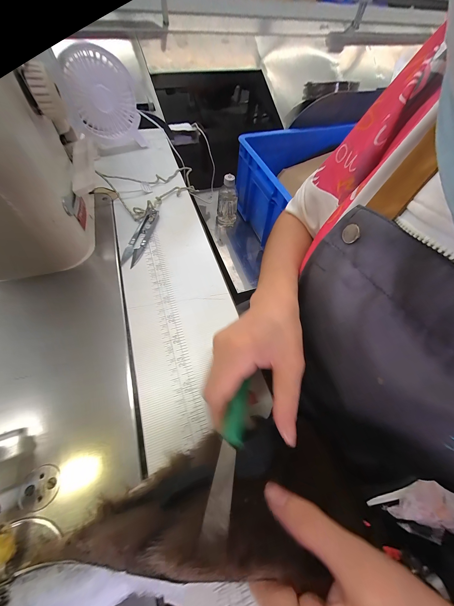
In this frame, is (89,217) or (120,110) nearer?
(89,217)

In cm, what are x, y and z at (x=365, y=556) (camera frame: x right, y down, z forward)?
(6.9, 12.7, 10.7)

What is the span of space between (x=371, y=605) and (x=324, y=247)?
211 millimetres

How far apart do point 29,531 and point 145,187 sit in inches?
15.62

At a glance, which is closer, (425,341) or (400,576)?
(400,576)

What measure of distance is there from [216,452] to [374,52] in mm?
1488

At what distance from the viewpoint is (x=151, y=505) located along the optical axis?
0.429 feet

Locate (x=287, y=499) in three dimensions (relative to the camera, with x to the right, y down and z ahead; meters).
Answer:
(0.037, 0.120, 0.131)

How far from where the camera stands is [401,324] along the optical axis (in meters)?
0.154

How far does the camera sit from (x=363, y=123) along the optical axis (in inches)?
8.12

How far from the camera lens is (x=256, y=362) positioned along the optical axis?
156 mm

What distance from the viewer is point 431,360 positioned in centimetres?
14.1

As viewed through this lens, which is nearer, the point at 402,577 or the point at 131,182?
the point at 402,577

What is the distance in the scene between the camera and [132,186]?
0.344 meters

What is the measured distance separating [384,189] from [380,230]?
0.113ft

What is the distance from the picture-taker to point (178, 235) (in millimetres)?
309

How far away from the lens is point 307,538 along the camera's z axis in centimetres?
11.5

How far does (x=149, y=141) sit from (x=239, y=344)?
18.71 inches

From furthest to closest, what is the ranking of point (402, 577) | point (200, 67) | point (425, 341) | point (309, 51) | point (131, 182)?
point (309, 51), point (200, 67), point (131, 182), point (425, 341), point (402, 577)

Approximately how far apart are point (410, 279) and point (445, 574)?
0.343 m

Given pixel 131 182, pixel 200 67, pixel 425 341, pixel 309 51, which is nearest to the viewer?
pixel 425 341

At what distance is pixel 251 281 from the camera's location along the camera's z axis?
596 millimetres

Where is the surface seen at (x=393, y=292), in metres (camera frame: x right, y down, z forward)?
(0.121, -0.008, 0.156)
